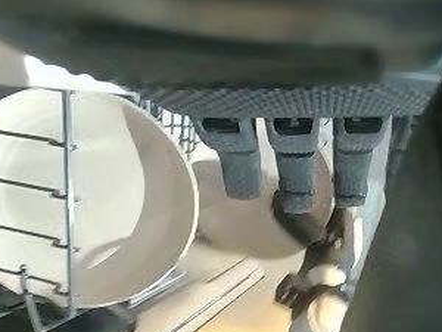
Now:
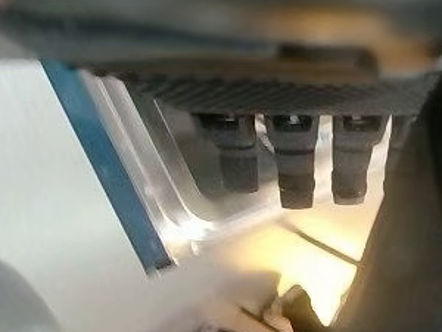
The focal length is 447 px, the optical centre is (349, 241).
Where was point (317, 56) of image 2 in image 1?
on the gripper
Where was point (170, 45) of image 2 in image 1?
on the gripper
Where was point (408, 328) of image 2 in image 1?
on the gripper
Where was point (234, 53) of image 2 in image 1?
on the gripper
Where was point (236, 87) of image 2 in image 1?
on the gripper
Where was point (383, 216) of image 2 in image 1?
on the gripper
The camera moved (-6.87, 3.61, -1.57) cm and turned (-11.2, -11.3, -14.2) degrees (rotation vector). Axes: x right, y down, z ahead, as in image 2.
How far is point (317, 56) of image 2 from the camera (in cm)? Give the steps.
Match in image 1: it moves with the camera, so can't triangulate
Estimated depth ≈ 5.7 cm
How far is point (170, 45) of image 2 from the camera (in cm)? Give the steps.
Match in image 1: it moves with the camera, so can't triangulate
Estimated depth ≈ 5.5 cm
